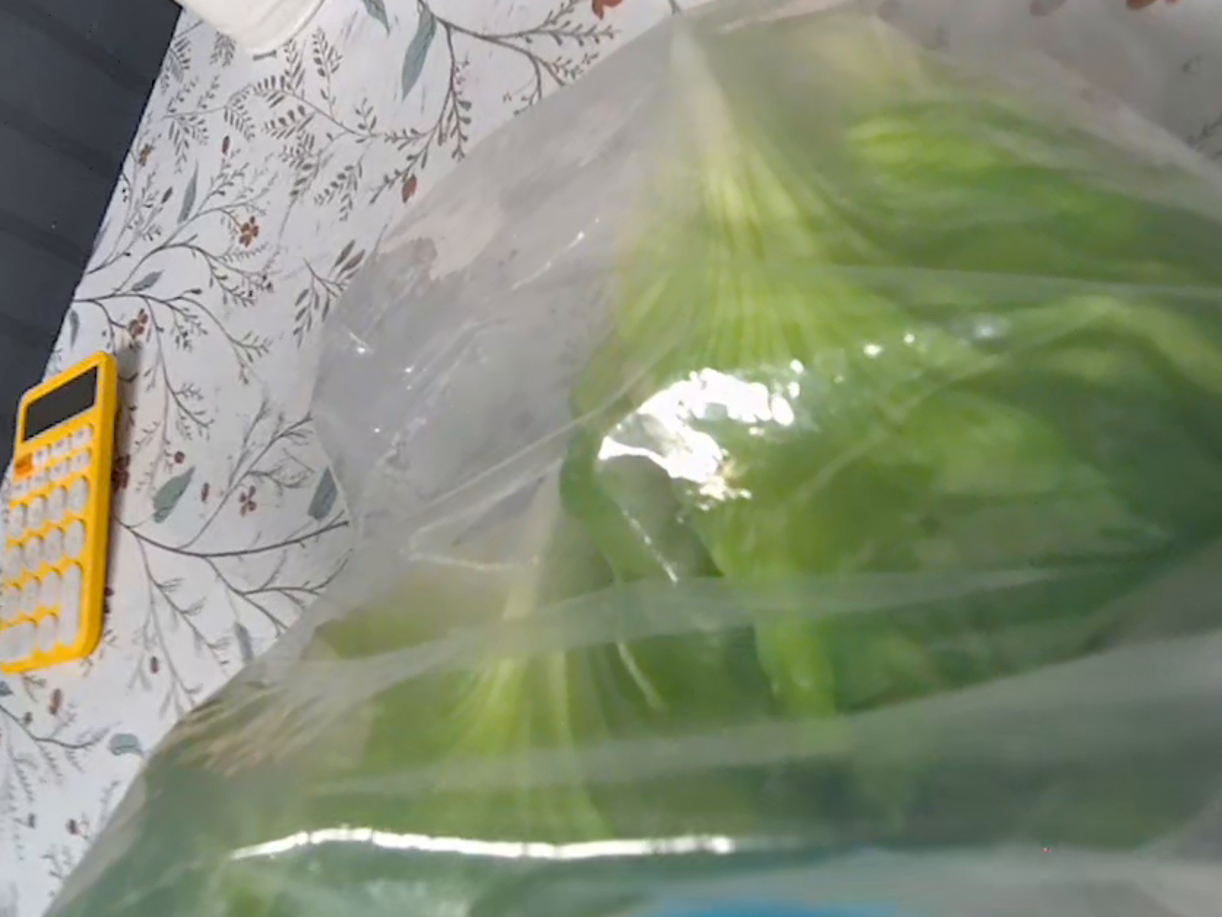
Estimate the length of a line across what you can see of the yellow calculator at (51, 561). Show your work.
Real size: about 13.8 cm
Edge pixels: (45, 665), (64, 372)
Apparent size = sqrt((64 - 45)^2 + (665 - 372)^2) = 294 px
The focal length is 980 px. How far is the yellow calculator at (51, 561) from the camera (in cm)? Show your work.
Depth = focal length * real size / apparent size = 980 * 13.8 / 294 = 46.0 cm
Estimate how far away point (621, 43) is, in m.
0.33
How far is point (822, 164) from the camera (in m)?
0.17
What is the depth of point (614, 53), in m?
0.33
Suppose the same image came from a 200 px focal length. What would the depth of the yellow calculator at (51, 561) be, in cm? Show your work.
Depth = focal length * real size / apparent size = 200 * 13.8 / 294 = 9.4 cm
